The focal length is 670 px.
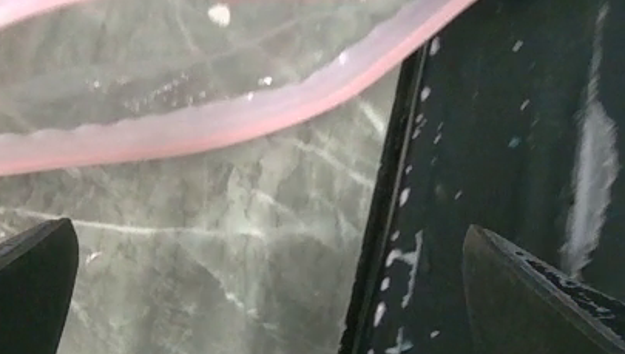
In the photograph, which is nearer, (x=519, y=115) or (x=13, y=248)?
(x=13, y=248)

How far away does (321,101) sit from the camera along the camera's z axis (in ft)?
0.74

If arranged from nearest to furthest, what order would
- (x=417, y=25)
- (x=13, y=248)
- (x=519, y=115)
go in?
(x=13, y=248) → (x=417, y=25) → (x=519, y=115)

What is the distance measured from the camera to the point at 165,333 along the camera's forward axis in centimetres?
22.3

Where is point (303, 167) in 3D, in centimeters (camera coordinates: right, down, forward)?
(-0.3, -0.3, 24.1)

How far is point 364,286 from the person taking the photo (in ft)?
0.76

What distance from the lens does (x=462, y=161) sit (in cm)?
24.4

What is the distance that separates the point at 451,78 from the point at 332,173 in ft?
0.20

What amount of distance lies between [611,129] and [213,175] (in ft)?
0.48

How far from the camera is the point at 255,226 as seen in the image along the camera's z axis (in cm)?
23.4

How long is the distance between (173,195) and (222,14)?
2.93 inches

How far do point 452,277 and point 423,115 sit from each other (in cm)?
6.0

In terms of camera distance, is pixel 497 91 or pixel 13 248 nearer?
pixel 13 248

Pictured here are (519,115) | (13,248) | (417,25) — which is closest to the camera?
(13,248)

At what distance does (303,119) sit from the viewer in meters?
0.23

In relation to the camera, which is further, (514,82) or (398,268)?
(514,82)

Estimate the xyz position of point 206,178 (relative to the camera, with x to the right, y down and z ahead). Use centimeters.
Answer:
(-3.8, 0.0, 23.9)

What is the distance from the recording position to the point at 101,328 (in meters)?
0.22

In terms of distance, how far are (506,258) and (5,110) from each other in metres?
0.20

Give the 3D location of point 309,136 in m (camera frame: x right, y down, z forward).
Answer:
(-0.001, -0.015, 0.245)

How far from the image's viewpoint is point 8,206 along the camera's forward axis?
0.23 m

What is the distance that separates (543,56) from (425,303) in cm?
10.6

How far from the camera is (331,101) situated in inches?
8.89
